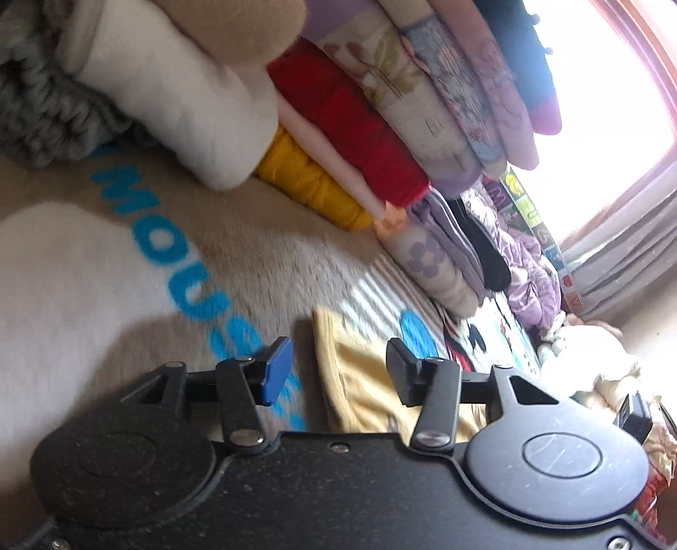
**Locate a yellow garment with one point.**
(x=359, y=380)

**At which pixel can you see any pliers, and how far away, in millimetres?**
I don't see any pliers in this image.

